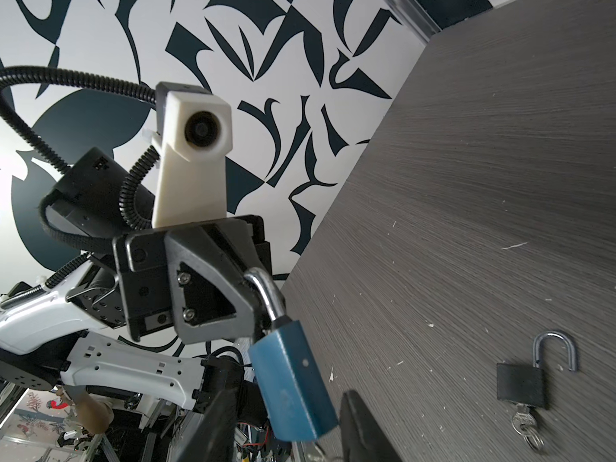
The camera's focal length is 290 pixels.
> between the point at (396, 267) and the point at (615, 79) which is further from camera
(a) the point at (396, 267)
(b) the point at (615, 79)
a
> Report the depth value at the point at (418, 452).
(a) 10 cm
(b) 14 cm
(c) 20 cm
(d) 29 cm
d
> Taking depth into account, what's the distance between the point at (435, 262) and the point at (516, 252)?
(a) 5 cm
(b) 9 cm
b
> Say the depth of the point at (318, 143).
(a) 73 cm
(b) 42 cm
a
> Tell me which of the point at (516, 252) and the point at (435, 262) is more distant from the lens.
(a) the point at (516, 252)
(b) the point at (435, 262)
b
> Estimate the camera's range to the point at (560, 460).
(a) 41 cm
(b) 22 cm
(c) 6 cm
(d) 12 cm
b
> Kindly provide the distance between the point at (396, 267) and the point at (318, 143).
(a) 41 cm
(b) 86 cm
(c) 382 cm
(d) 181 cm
a
